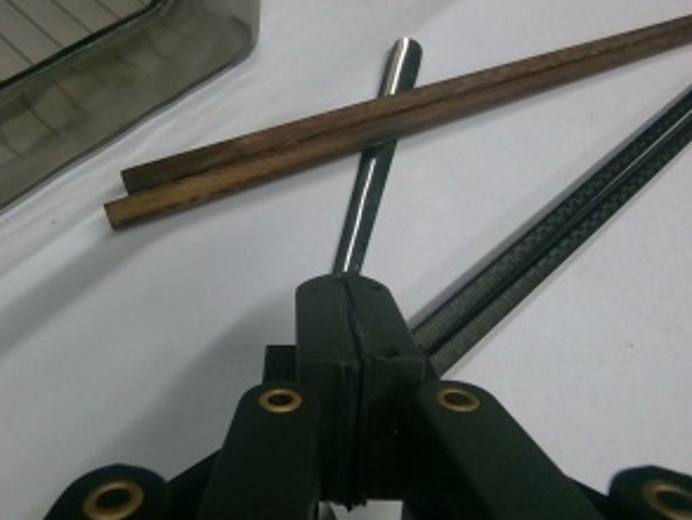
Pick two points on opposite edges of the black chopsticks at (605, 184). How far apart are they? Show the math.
Physical size ≈ 1.3 cm
Edge pixels: (593, 171), (623, 205)
Size in the image = √((623 − 593)² + (205 − 171)²) = 45 px
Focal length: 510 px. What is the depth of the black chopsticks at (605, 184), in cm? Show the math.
Depth = focal length × physical size / size in the image = 510 × 1.3 / 45 = 14.7 cm
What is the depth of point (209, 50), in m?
0.145
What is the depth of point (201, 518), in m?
0.051
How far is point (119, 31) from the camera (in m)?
0.117
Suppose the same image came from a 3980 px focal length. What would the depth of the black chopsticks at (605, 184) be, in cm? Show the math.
Depth = focal length × physical size / size in the image = 3980 × 1.3 / 45 = 115.0 cm
